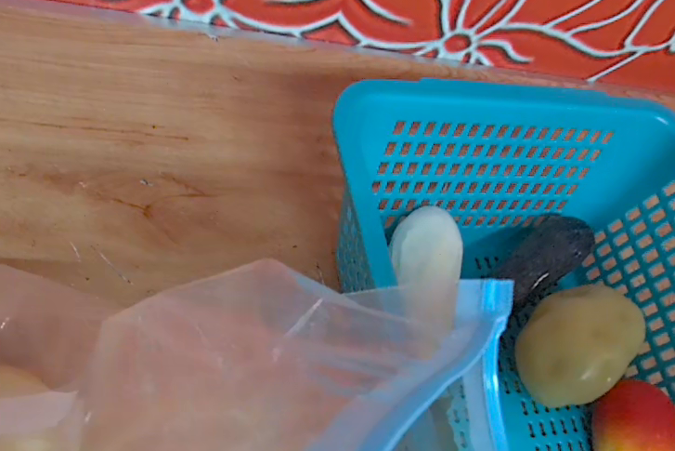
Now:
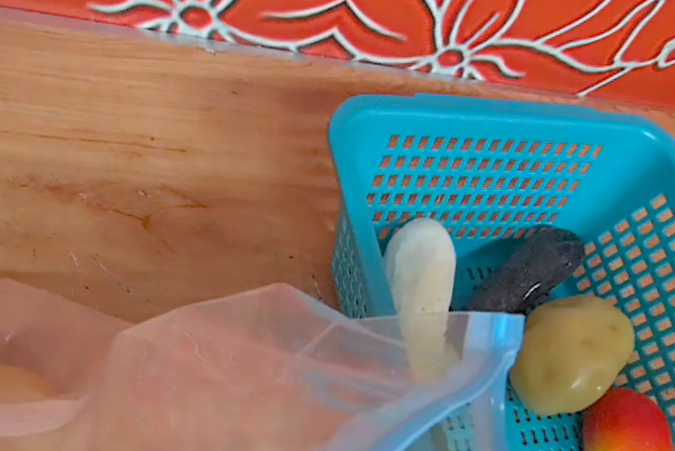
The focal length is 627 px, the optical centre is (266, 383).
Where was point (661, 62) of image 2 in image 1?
[673, 46]
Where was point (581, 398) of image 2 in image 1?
[590, 389]
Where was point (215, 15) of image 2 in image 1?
[217, 0]
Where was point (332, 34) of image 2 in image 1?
[337, 19]
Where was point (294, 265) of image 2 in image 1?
[297, 255]
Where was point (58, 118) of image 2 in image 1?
[58, 106]
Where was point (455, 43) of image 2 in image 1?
[462, 27]
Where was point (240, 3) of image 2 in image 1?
out of view
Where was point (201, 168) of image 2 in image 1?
[204, 156]
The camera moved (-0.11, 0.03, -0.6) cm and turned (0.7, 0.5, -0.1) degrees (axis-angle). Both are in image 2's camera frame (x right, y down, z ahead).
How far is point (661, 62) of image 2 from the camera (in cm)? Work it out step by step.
In image 1: (673, 46)
Lens distortion: small, but non-square pixels can throw off triangulation
Depth by eye: about 60.3 cm
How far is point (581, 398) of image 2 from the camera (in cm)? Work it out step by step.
In image 1: (590, 389)
Lens distortion: small
Corrected for the turn = (590, 389) rotated by (-0.7, -0.5, 0.1) degrees = (583, 397)
Parallax in x = 583 - 581 = 2 px, too small to triangulate
Depth by eye: about 41.3 cm
